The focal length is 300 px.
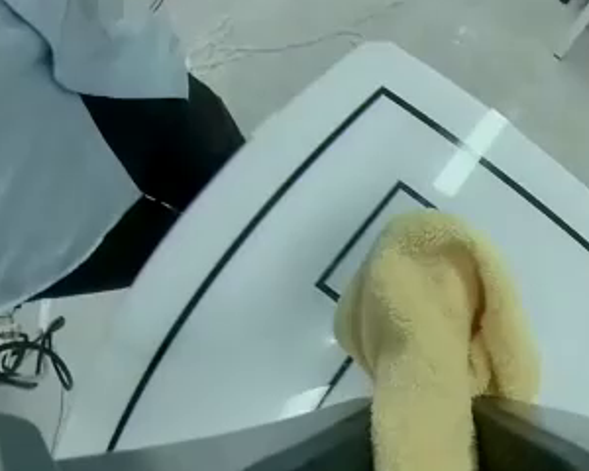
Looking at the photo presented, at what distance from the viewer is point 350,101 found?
245 mm

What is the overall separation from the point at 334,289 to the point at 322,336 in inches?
1.33

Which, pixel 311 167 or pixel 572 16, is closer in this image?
pixel 311 167

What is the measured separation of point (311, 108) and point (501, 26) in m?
1.70

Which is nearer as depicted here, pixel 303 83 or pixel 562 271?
pixel 562 271

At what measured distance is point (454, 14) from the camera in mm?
1221

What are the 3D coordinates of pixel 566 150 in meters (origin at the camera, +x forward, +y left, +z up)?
(0.906, -1.151, 0.423)

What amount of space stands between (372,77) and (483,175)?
134 millimetres

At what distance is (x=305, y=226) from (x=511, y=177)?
0.17 m

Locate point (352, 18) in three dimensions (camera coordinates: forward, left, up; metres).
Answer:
(1.338, -0.195, 1.097)

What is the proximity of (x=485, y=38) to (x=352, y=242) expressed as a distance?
163.4cm

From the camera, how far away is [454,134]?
0.21 metres

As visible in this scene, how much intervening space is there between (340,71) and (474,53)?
1.39 meters

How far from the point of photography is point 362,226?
0.702 ft

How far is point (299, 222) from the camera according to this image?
0.23m

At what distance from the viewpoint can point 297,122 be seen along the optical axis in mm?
252

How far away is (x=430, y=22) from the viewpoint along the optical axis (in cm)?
123.4

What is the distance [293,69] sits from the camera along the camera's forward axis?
4.360 feet

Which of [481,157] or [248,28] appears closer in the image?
[481,157]

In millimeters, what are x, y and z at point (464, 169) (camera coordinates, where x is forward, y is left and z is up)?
(205, -129, 55)

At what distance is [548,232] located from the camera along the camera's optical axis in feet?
0.57
